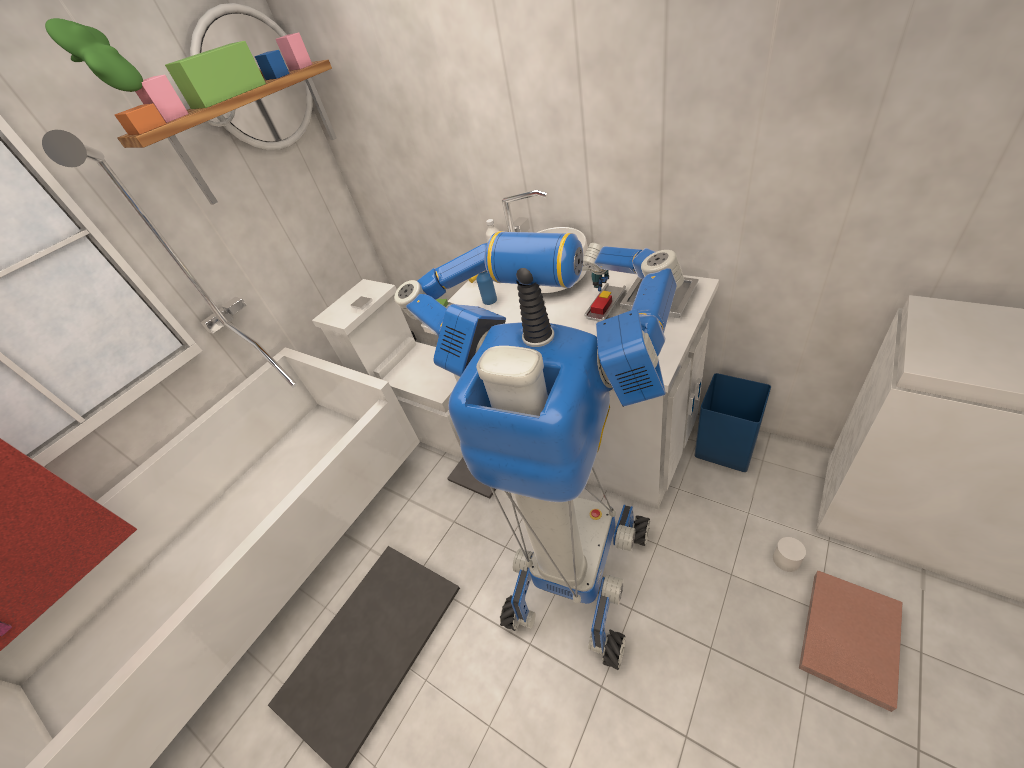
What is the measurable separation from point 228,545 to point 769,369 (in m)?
2.56

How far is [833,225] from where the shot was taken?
1.55 meters

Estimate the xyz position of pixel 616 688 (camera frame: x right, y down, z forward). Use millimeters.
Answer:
(375, 1091, 1673)

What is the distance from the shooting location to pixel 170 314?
2.00 metres

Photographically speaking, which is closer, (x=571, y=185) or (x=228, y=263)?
(x=571, y=185)

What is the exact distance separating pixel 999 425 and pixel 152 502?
3.07 m

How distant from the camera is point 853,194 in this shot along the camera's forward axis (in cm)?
146.0

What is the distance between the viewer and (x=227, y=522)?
2.23 m

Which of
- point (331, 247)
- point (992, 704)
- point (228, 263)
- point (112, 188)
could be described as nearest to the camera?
point (992, 704)

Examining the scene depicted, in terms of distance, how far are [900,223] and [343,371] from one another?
7.305 ft

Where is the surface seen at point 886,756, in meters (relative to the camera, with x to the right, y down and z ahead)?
(1.138, 1.132, 1.419)

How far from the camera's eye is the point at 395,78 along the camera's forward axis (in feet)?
6.62

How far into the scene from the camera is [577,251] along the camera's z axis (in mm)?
984

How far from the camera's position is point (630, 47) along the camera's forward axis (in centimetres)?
149.8

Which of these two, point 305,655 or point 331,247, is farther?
point 331,247

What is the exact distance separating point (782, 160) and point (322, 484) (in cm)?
207.0

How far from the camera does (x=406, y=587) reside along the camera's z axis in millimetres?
2063

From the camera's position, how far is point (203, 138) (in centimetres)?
201.3

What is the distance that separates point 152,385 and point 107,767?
4.430ft

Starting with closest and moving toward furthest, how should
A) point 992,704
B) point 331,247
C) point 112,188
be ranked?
point 992,704, point 112,188, point 331,247

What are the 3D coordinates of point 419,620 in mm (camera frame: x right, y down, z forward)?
(-386, 988, 1950)

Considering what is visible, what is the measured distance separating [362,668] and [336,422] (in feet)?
4.04

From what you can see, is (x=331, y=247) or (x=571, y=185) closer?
(x=571, y=185)
